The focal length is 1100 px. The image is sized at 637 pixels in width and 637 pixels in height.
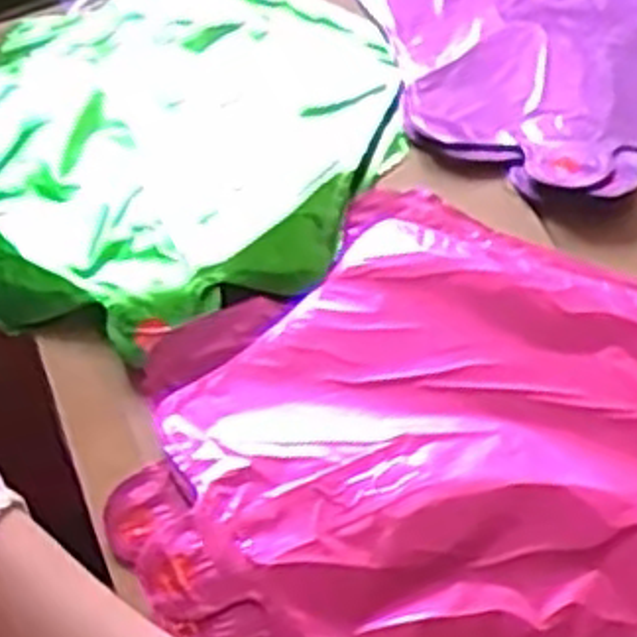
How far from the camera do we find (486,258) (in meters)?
0.54

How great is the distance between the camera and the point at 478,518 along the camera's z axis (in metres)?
0.46

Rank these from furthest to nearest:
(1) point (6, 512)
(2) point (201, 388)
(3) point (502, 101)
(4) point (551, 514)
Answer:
(3) point (502, 101)
(2) point (201, 388)
(4) point (551, 514)
(1) point (6, 512)

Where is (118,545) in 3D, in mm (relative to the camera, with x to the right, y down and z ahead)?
(-84, 96, 469)

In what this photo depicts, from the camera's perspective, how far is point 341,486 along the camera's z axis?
0.47m

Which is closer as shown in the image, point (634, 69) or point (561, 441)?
point (561, 441)

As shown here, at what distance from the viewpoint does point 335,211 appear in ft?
1.85

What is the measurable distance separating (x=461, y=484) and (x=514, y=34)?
11.73 inches

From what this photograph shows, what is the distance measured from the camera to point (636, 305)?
0.51 metres

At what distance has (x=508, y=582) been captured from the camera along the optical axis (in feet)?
1.43

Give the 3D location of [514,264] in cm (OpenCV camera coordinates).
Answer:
(9.6, -2.7, 53.7)

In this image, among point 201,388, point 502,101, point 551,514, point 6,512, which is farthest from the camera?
point 502,101

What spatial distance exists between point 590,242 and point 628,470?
0.14 m

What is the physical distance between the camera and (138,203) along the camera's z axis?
0.63 metres

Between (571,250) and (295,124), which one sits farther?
(295,124)

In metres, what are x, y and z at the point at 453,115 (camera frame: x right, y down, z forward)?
(0.074, -0.111, 0.601)

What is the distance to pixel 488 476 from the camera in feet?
1.53

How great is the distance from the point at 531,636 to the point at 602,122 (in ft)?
0.95

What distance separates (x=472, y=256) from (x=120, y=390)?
18.2cm

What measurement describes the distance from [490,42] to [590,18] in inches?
2.62

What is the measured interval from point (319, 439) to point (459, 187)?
6.62 inches

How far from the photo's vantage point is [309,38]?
64.8 centimetres
